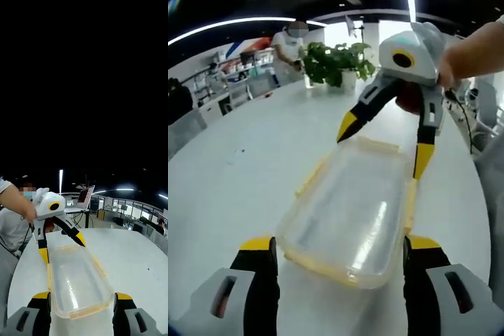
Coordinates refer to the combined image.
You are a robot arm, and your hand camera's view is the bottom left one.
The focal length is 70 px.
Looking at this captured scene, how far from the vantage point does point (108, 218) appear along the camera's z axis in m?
3.883

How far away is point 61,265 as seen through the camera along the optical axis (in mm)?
236

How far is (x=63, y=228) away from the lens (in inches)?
8.38

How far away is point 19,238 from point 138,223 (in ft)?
14.034

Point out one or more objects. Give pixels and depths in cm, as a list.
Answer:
- container [73, 280]: 18.0 cm
- laptop [86, 196]: 51.7 cm

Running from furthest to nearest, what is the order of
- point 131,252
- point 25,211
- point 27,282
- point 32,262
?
point 131,252
point 32,262
point 27,282
point 25,211

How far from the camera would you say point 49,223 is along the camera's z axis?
20.1 cm

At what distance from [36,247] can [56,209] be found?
0.266 meters

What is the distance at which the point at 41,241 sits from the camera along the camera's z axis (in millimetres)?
159

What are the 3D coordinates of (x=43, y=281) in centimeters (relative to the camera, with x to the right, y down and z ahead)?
(-12.6, 8.9, 19.0)

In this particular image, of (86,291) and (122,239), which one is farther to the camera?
(122,239)

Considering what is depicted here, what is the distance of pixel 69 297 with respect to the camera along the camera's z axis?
0.139 metres

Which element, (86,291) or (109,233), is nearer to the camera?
(86,291)

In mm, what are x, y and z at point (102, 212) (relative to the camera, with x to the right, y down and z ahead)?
(1094, -2257, 3686)

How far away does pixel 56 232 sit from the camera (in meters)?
0.491

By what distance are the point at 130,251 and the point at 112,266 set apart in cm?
19.6

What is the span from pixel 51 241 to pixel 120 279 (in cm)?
38.4

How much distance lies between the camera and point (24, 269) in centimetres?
21.4
